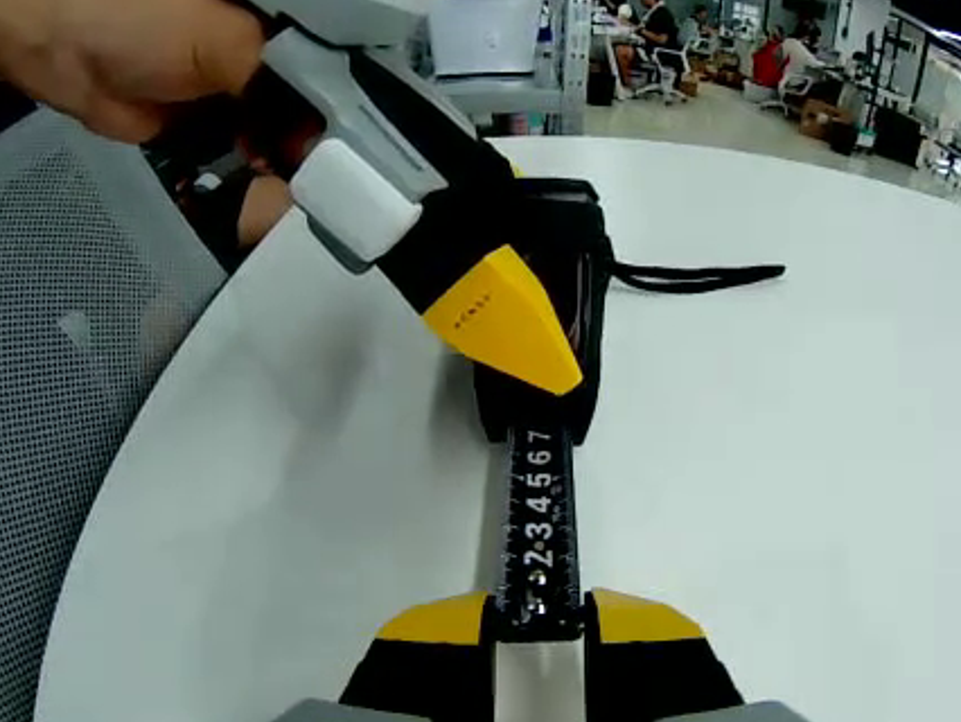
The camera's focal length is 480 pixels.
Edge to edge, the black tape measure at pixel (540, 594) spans 1.9 cm.
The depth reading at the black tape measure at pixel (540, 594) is 11.3 cm.
